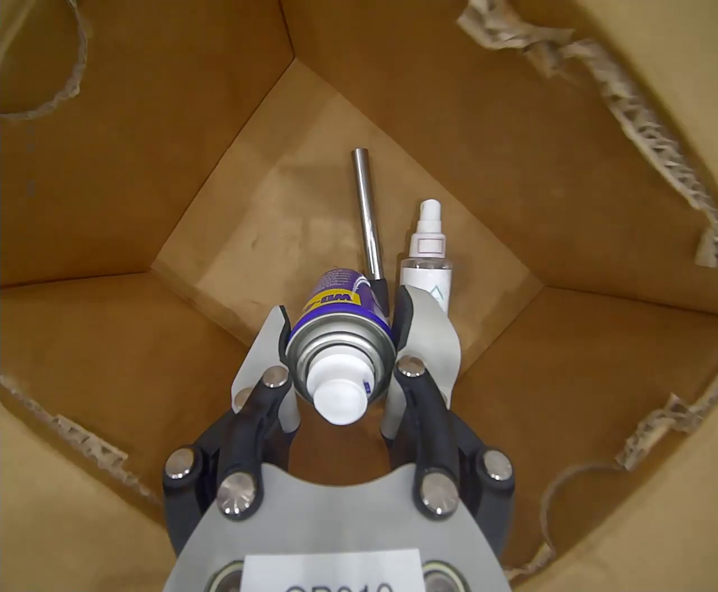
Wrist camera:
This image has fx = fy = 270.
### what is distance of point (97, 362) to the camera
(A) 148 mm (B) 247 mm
(A) 148 mm

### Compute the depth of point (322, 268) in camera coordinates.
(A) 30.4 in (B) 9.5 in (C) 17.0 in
(B) 9.5 in

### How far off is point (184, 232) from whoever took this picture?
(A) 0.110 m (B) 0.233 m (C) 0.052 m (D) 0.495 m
(B) 0.233 m

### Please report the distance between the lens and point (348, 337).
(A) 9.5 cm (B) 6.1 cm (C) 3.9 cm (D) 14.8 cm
(A) 9.5 cm

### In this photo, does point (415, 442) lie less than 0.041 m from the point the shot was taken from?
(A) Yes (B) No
(B) No

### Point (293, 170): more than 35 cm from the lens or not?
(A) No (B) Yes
(A) No

